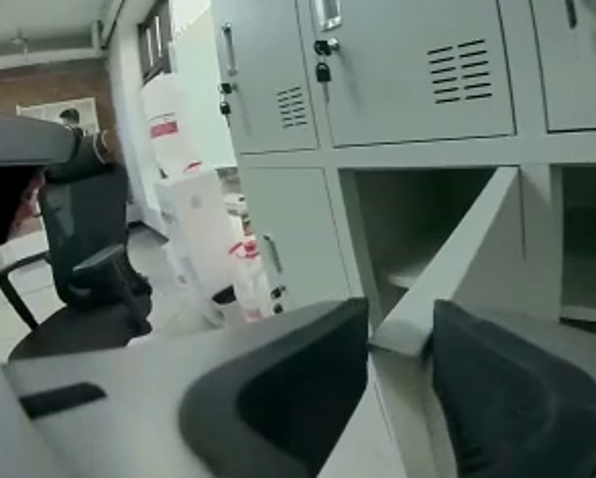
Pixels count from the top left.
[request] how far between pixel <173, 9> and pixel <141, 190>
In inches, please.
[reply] Approximately 90.0 in.
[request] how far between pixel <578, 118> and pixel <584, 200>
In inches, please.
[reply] Approximately 16.7 in.
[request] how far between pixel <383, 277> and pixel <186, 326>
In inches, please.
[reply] Approximately 71.9 in.
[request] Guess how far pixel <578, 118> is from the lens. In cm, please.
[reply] Approximately 17.8 cm.
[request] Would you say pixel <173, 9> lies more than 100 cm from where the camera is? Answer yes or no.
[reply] Yes.
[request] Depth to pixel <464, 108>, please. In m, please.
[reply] Approximately 0.260 m.
